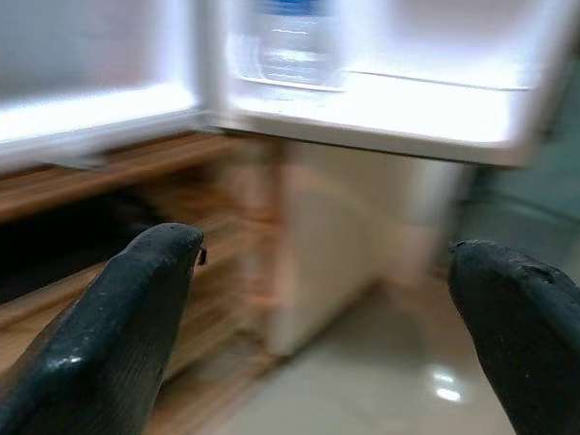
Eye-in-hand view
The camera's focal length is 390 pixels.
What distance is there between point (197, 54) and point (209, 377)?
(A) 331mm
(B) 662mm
B
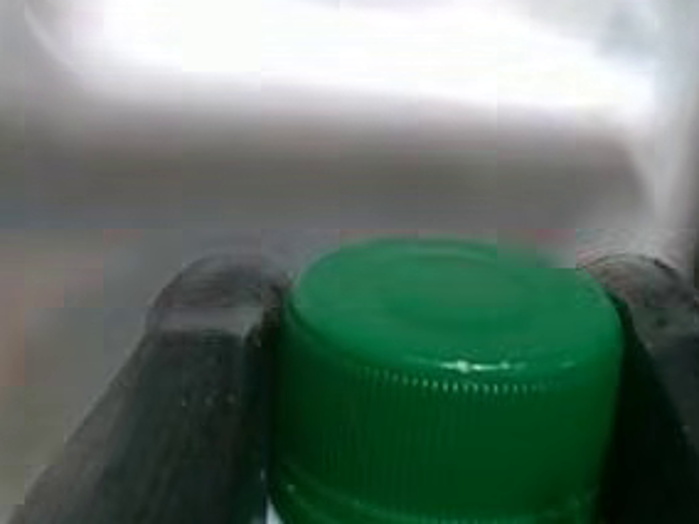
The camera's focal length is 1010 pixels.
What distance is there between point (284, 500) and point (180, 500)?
19mm
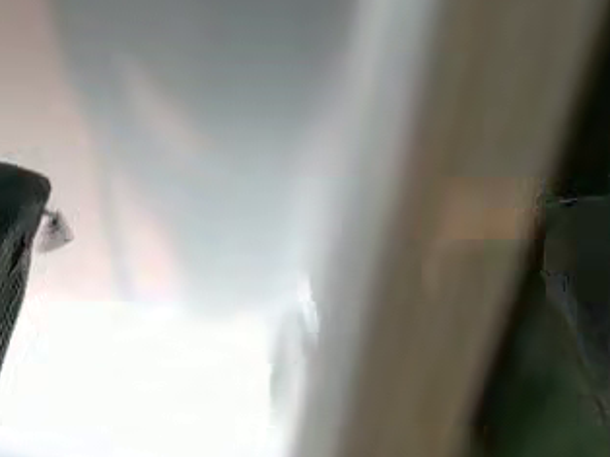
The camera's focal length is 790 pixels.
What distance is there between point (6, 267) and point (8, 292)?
4mm
